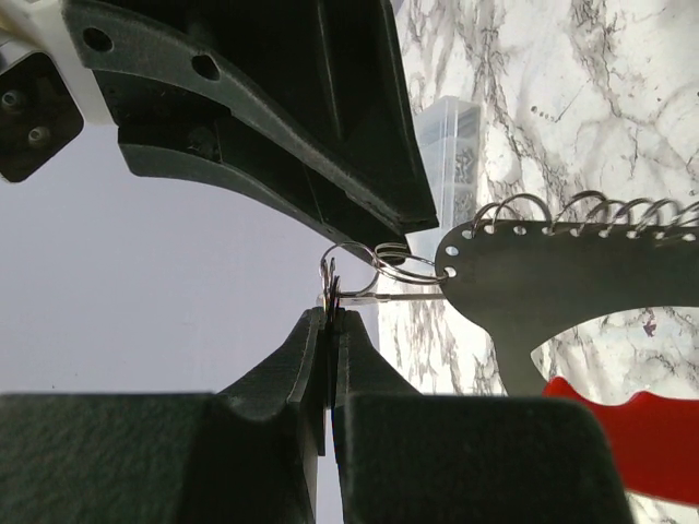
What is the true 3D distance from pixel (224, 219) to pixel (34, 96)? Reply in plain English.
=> They're about 58.0 centimetres apart.
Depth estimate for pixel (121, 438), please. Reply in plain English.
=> 3.2 centimetres.
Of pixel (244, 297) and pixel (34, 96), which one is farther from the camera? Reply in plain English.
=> Pixel (244, 297), it's more distant.
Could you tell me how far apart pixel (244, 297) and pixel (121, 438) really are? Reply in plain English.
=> That's roughly 69.8 centimetres.
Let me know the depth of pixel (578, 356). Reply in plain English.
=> About 34.4 centimetres.
